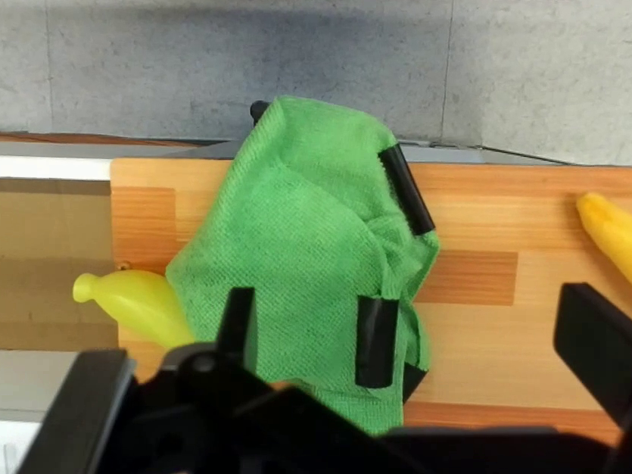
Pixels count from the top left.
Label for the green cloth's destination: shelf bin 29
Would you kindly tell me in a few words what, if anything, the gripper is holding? Nothing, its jaws look open
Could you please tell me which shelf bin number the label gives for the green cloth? The label says the green cloth should go in shelf bin 29.
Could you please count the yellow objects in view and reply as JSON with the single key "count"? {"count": 2}
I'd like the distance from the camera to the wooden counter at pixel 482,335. Roughly 0.304 meters
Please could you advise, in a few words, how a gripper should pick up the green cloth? Pinch a fold and lift gently
